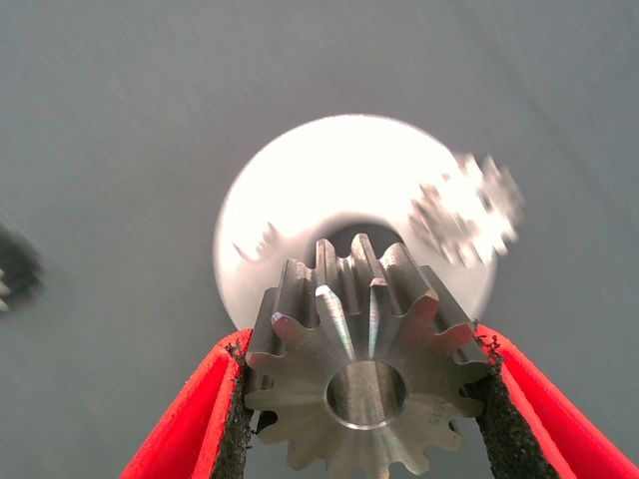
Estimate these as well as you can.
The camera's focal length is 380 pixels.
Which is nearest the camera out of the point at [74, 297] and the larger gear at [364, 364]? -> larger gear at [364, 364]
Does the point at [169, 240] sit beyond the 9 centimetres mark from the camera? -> Yes
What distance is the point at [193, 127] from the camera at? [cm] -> 17.4
